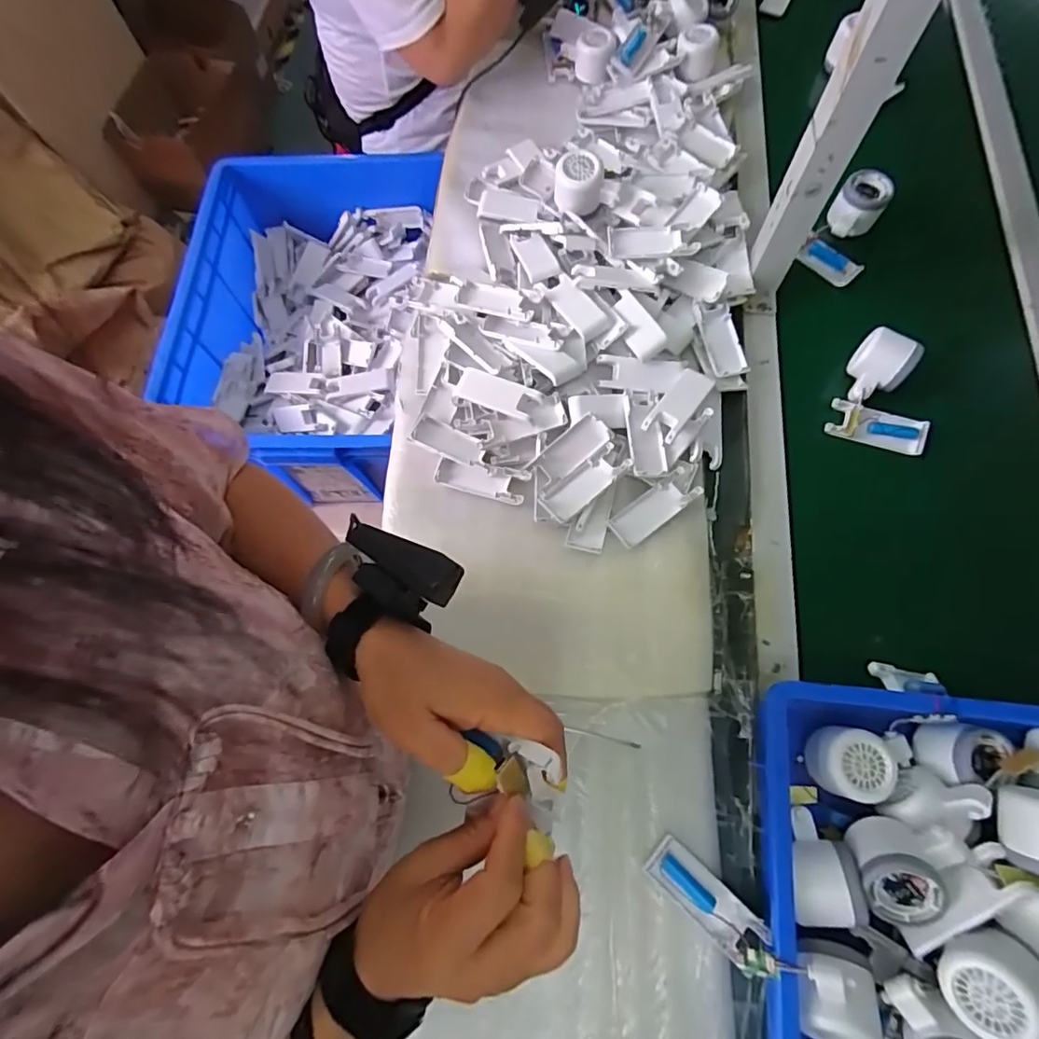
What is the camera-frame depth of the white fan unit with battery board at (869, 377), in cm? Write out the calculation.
Edges: (904, 335), (872, 447)
Actual size across the line of sight ≈ 13.2 cm
Size in pixels = √((904 − 872)² + (447 − 335)²) = 116 px
Focal length ≈ 530 px
Distance = focal length × actual size ÷ size in pixels = 530 × 13.2 ÷ 116 = 60.3 cm
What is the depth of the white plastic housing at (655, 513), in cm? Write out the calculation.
Edges: (613, 534), (696, 471)
Actual size across the line of sight ≈ 11.2 cm
Size in pixels = √((696 − 613)² + (534 − 471)²) = 104 px
Distance = focal length × actual size ÷ size in pixels = 530 × 11.2 ÷ 104 = 57.1 cm
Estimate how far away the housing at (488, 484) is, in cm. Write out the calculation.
Edges: (434, 472), (526, 491)
Actual size across the line of sight ≈ 10.5 cm
Size in pixels = √((526 − 434)² + (491 − 472)²) = 94 px
Distance = focal length × actual size ÷ size in pixels = 530 × 10.5 ÷ 94 = 59.2 cm
